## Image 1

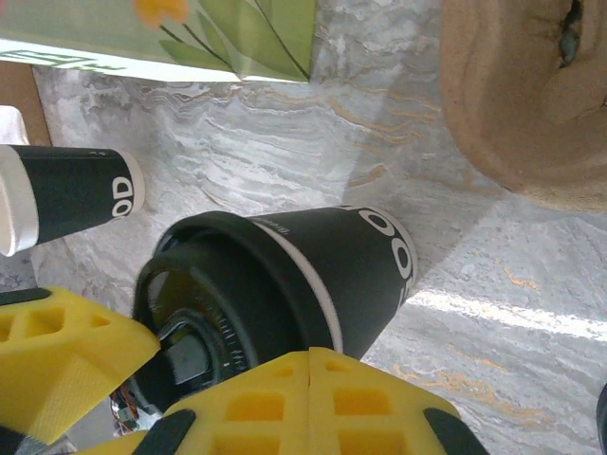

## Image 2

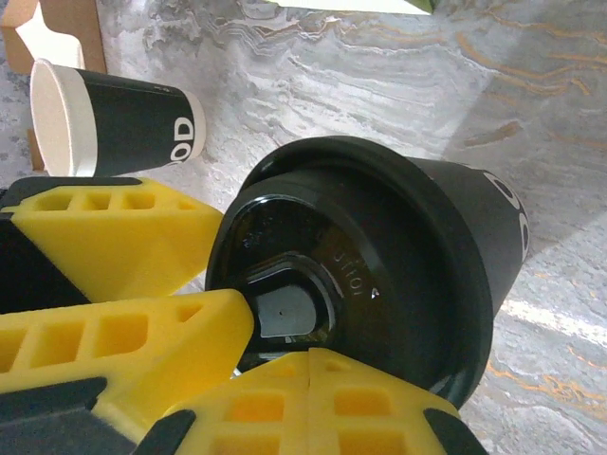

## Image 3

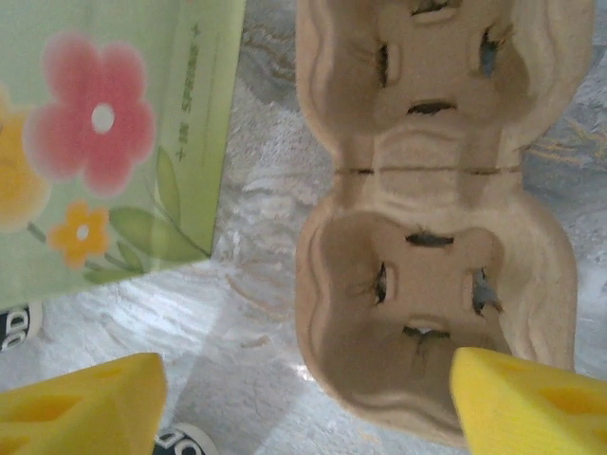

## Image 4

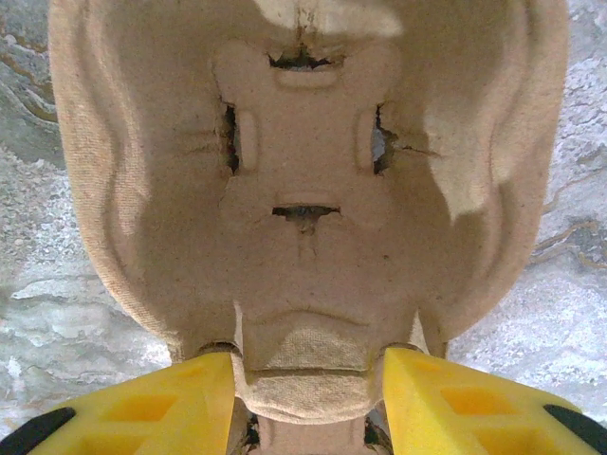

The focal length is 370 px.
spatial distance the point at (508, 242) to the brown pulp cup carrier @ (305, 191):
2 inches
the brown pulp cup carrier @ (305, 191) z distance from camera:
4 inches
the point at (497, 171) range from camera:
3 inches
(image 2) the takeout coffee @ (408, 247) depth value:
3 inches
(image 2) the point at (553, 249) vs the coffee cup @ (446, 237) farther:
the point at (553, 249)
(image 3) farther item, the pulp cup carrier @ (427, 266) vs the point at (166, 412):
the point at (166, 412)
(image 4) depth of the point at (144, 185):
3 inches
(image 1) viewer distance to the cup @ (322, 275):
5 inches
